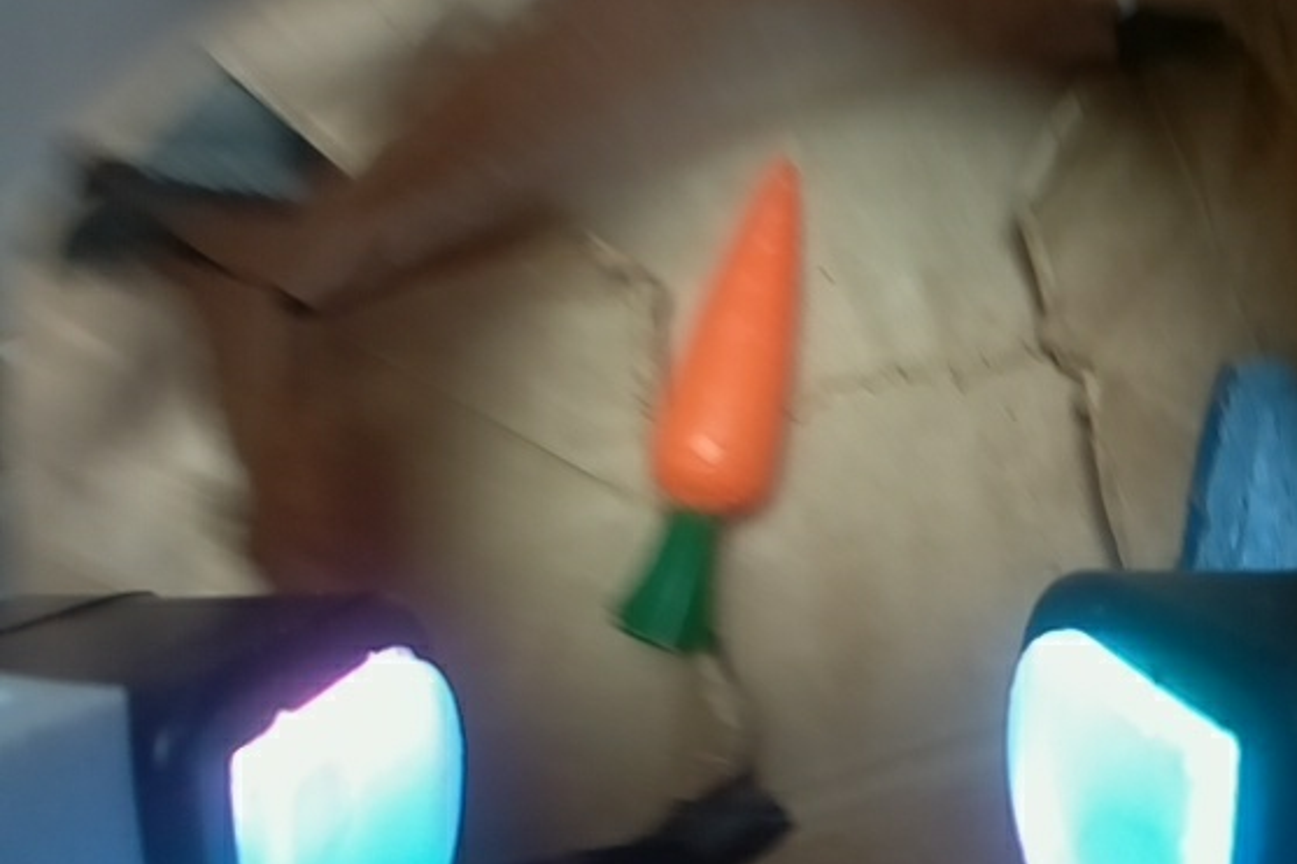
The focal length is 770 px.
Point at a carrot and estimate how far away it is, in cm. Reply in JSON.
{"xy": [734, 355], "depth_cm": 18.1}
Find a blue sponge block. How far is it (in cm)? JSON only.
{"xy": [1270, 471], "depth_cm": 16.7}
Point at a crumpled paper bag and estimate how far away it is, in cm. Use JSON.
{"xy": [445, 392], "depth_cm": 20.3}
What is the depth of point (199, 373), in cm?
10.8
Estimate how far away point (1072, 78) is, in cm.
20.1
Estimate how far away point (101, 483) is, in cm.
9.9
